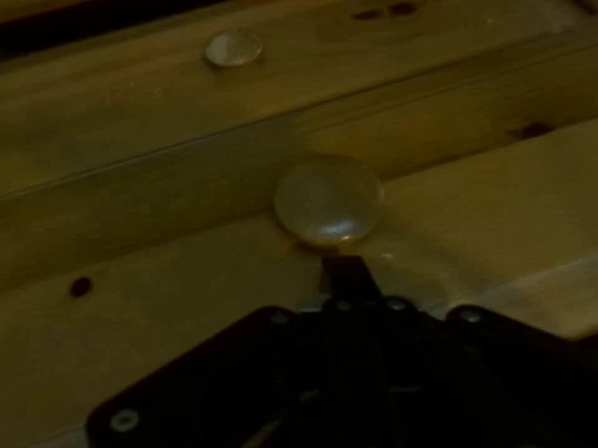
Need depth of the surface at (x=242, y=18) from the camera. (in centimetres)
40.5 cm
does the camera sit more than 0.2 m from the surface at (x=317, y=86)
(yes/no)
Yes
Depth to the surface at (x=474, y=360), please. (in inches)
3.9 in
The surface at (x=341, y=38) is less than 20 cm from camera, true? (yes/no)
No
